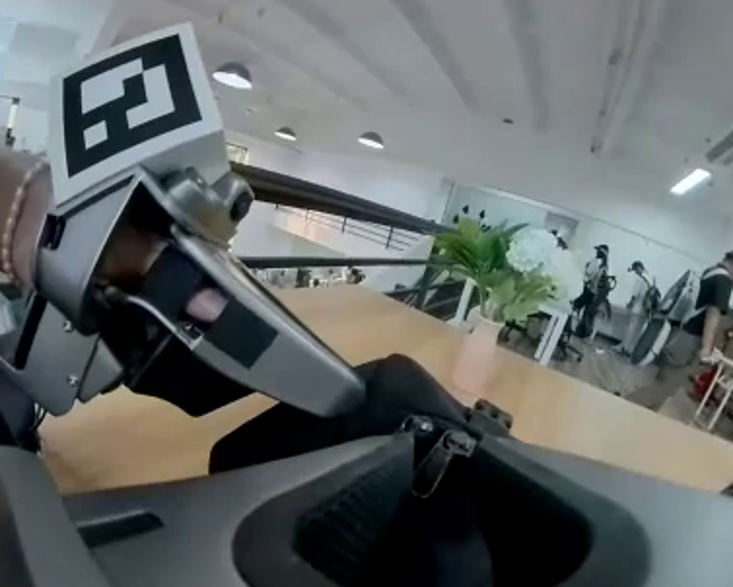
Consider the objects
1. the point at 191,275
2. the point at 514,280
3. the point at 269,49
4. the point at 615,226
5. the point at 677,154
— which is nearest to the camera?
the point at 191,275

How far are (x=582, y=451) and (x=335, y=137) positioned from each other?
6962mm

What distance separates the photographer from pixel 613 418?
0.406 meters

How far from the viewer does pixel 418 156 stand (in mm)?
5627

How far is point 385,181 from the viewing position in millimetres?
5899

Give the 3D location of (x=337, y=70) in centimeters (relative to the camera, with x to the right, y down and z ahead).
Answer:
(-73.6, -417.3, 489.7)

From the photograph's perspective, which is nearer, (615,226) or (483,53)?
(483,53)

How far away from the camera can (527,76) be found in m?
3.222

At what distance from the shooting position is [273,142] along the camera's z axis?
6772 mm

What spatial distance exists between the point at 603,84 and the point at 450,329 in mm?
3938

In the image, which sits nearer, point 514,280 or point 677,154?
point 514,280

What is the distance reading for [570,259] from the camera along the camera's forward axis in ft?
1.058

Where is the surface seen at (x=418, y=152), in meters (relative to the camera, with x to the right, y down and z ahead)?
(0.979, -2.894, 5.606)

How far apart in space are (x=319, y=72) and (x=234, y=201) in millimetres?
6584

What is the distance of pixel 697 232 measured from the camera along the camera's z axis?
2934mm

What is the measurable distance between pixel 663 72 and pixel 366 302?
3.885 metres

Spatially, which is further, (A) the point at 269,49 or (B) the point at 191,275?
(A) the point at 269,49

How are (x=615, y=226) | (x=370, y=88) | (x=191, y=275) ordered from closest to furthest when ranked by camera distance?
(x=191, y=275)
(x=615, y=226)
(x=370, y=88)

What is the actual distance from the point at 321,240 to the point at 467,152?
3.523 m

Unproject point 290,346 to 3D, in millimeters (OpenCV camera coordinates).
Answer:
(-29, 20, 113)

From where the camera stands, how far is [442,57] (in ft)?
12.123

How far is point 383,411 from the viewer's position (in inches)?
5.06

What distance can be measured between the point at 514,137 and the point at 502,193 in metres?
1.160
